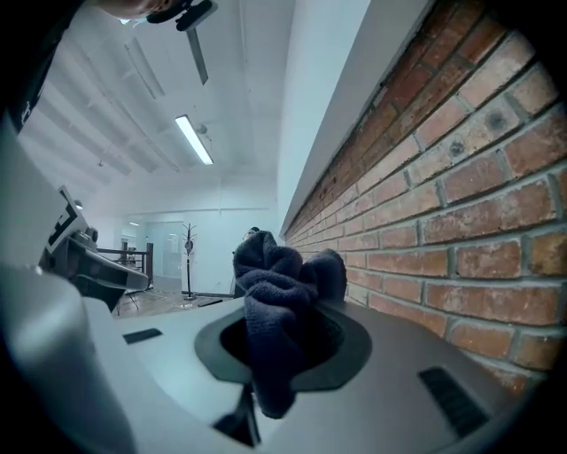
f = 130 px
(1) closest to cam between the spot at (x=173, y=200) and the cloth at (x=281, y=298)?
Solution: the cloth at (x=281, y=298)
(2) Where along the depth axis is the spot at (x=182, y=231), counting from the camera? Round it.
Solution: That's 10 feet.
(3) Report the depth value at the spot at (x=262, y=136). Round it.
Solution: About 7 feet.
